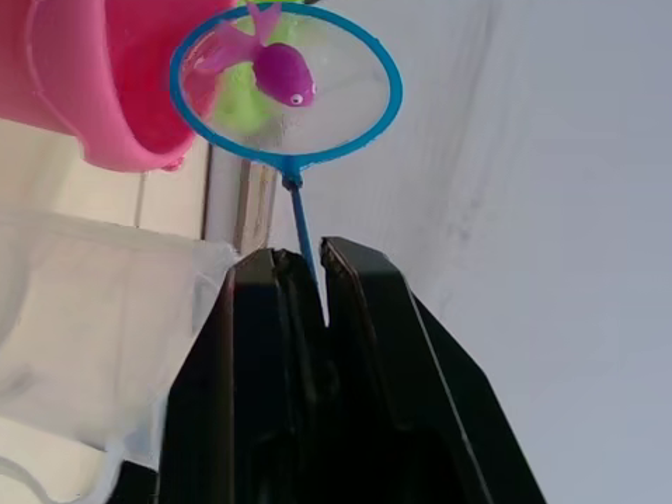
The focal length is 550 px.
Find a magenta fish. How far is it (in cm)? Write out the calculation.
Location: (279, 68)
Edges: (216, 27), (306, 64)
Apparent size = sqrt((306 - 216)**2 + (64 - 27)**2) = 97 px
Real size ~ 3.1 cm
Depth = focal length * real size / apparent size = 550 * 3.1 / 97 = 17.6 cm
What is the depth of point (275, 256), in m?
0.09
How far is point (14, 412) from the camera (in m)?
0.23
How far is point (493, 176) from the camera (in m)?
0.59
